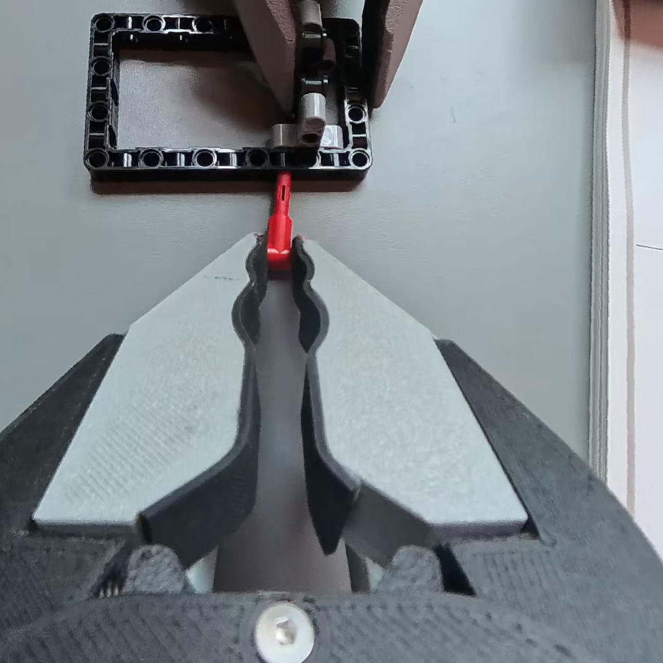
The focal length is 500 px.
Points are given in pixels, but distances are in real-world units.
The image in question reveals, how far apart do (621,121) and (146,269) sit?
0.539 feet

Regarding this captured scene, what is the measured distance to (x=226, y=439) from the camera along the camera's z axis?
75mm

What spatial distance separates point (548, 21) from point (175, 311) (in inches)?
6.95

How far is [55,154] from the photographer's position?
0.14m

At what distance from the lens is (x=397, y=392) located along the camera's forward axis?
87 millimetres

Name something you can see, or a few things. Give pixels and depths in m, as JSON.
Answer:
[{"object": "red pin", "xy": [280, 219], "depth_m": 0.146}]

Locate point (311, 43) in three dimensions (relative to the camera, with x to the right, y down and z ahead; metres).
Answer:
(-0.007, -0.085, 0.141)

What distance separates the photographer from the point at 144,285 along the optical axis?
0.14 m

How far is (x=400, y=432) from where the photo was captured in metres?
0.08

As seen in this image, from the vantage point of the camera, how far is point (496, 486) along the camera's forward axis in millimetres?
74

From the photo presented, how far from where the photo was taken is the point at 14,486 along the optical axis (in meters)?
0.07

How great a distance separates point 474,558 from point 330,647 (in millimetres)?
22

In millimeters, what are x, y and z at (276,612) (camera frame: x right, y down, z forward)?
(-6, 29, 54)

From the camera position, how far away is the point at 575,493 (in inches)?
2.91
